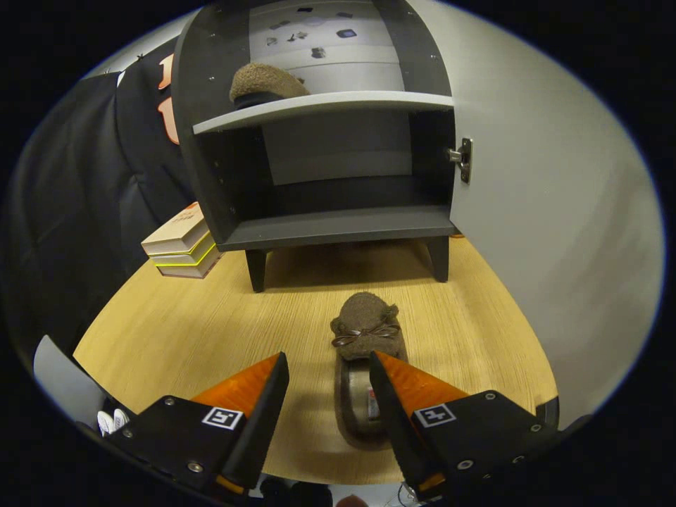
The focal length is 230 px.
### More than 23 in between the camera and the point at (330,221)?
no

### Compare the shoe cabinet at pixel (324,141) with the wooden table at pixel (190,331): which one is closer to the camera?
the wooden table

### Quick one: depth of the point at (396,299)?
13.0 in

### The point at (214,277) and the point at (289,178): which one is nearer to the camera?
the point at (214,277)

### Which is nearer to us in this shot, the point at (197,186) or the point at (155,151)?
the point at (197,186)

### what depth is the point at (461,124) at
7.4 in

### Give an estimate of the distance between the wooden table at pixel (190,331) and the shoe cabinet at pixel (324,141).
19.8 in

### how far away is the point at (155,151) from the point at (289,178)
25.4 in

